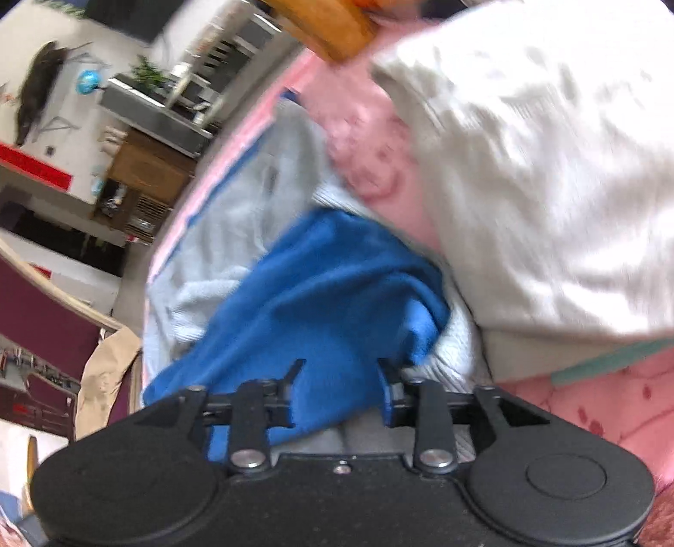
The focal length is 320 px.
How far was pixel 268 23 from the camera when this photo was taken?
1.567m

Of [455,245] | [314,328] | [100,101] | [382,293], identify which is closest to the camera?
[455,245]

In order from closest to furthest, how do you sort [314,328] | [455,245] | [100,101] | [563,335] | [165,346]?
[563,335] → [455,245] → [314,328] → [165,346] → [100,101]

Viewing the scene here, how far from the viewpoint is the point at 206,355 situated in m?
0.267

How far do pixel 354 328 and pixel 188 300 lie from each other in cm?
19.9

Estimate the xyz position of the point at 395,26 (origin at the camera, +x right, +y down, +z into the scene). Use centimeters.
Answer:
(6.8, -30.2, 30.1)

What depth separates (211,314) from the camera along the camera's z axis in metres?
0.291

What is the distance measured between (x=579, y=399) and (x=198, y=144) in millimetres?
2528

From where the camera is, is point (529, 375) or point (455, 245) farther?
point (455, 245)

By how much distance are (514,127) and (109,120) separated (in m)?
2.703

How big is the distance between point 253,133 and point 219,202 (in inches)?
5.75

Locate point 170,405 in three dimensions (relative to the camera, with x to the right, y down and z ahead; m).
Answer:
(-0.047, 0.036, 0.076)

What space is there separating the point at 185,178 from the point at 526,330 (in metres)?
2.459

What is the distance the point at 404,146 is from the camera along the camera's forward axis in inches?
9.08

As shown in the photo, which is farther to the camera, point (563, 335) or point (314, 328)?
point (314, 328)

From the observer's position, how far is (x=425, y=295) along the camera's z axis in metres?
0.140

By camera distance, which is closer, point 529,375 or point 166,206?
point 529,375

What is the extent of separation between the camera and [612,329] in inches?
3.00

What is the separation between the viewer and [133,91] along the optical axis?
63.52 inches

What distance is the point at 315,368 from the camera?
0.193 metres

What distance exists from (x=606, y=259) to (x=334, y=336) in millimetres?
151

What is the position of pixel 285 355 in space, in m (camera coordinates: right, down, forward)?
(-0.036, 0.056, 0.214)

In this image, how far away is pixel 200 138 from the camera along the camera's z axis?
2081 mm
